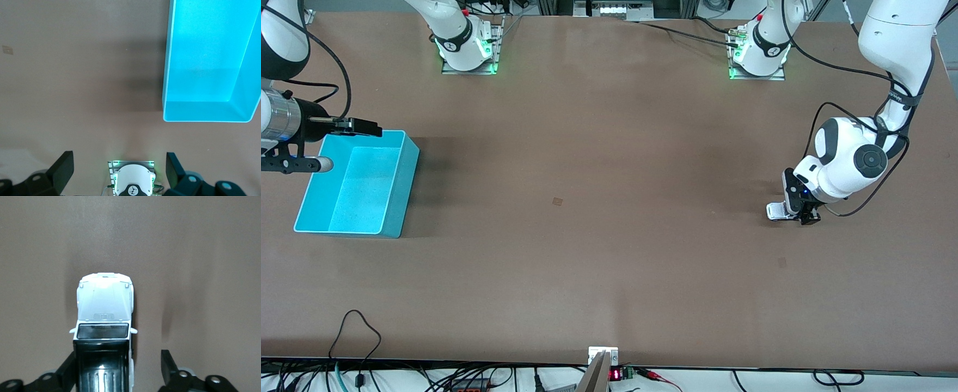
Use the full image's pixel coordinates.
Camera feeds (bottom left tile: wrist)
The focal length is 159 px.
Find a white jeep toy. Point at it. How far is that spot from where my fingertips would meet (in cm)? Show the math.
Where the fingertips would meet: at (121, 355), depth ≈ 16.4 cm
White jeep toy: at (105, 330), depth ≈ 12.9 cm
Ahead = object depth - fingertip depth = 12.9 - 16.4 = -3.5 cm
Right of the fingertips ≈ -1.1 cm
Down from the fingertips ≈ -3.4 cm
Total distance = √(ahead² + right² + down²) = √((-3.5)² + (-1.1)² + (-3.4)²) = 5.0 cm
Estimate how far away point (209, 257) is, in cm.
16.2
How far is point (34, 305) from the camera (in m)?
0.163
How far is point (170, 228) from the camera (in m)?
0.157
